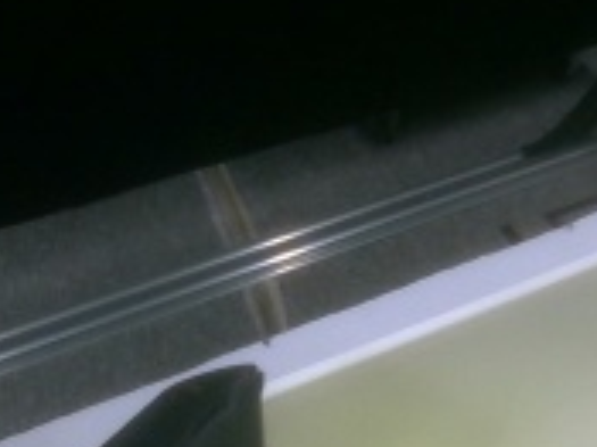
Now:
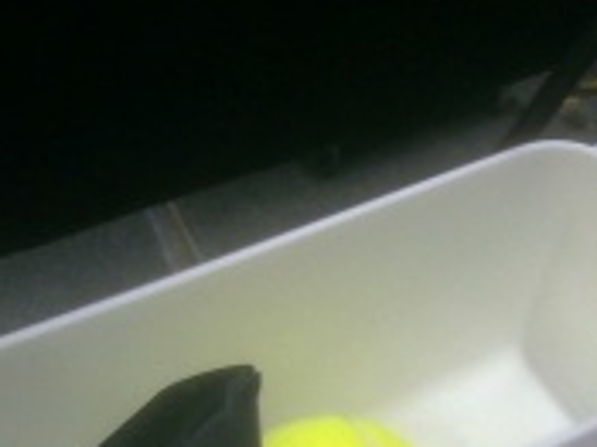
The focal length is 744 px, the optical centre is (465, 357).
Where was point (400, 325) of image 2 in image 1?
[554, 419]
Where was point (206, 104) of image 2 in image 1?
[263, 61]
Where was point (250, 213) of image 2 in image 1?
[303, 177]
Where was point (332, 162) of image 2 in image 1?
[390, 126]
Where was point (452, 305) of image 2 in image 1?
out of view
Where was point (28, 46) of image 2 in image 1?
out of view
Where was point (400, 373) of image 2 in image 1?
out of view
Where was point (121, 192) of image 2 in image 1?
[171, 152]
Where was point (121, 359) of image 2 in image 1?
out of view
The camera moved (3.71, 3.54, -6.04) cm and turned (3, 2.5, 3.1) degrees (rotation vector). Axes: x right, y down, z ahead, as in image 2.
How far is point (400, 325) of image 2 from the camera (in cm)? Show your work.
Same point in image 1: (554, 419)
Lens distortion: small
Corrected for the turn = (554, 419) rotated by (-3, -2.5, -3.1) degrees = (526, 454)
Parallax in y = 454 - 325 = 129 px
Pixels from centre = 454 - 357 = 97 px
Depth = (focal length × move down - pixels from centre × move ahead) / parallax = (744 × 3.54 - 97 × (-6.04)) / 129 = (2633.76 - (-585.88)) / 129 = 3219.64 / 129 = 25.0 cm
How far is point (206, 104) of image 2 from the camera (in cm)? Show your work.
Same point in image 1: (263, 61)
Lens distortion: small
Corrected for the turn = (263, 61) rotated by (-3, -2.5, -3.1) degrees = (217, 114)
Parallax in x = 217 - 206 = 11 px
Pixels from centre = 217 - 465 = -248 px
Depth = (focal length × move right - pixels from centre × move ahead) / parallax = (744 × 3.71 - (-248) × (-6.04)) / 11 = (2760.24 - 1497.92) / 11 = 1262.32 / 11 = 114.8 cm
